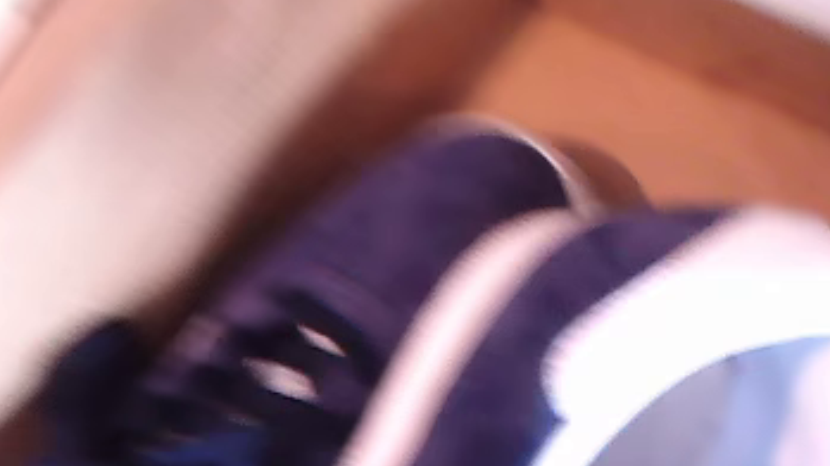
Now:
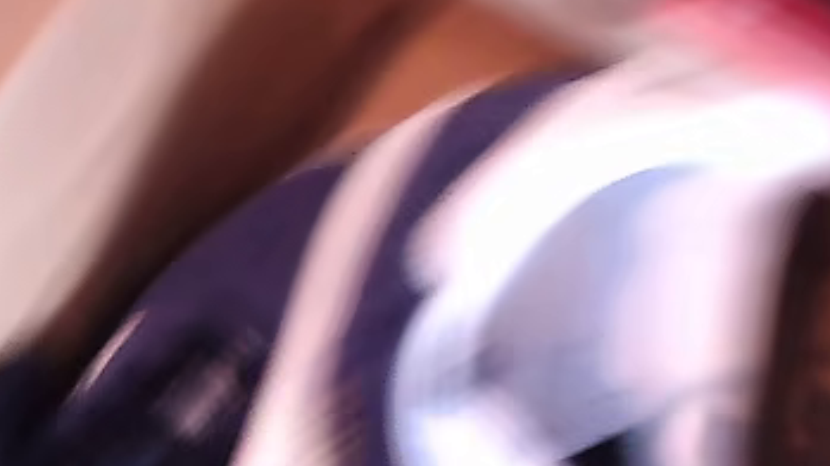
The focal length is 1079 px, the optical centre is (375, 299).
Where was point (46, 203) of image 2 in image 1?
[158, 148]
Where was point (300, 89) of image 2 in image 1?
[443, 56]
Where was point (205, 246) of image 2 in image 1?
[326, 213]
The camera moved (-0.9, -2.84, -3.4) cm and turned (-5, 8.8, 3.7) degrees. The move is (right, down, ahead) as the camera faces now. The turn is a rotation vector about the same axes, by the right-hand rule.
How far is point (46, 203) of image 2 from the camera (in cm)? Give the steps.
Same point in image 1: (158, 148)
Lens distortion: small
Corrected for the turn = (158, 148) rotated by (5, -8.8, -3.7) degrees = (-40, 62)
Disparity in y = 62 - 203 = -141 px
Pixels from centre = 62 - 299 = -237 px
Depth = (focal length * move down - pixels from centre * move ahead) / disparity = (1079 * (-2.84) - (-237) * (-3.4)) / (-141) = (-3064.36 - 805.8) / (-141) = -3870.16 / (-141) = 27.4 cm
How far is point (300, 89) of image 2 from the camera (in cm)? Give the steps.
Same point in image 1: (443, 56)
Lens distortion: small
Corrected for the turn = (443, 56) rotated by (5, -8.8, -3.7) degrees = (257, -45)
Disparity in y = -45 - 89 = -134 px
Pixels from centre = -45 - 299 = -344 px
Depth = (focal length * move down - pixels from centre * move ahead) / disparity = (1079 * (-2.84) - (-344) * (-3.4)) / (-134) = (-3064.36 - 1169.6) / (-134) = -4233.96 / (-134) = 31.6 cm
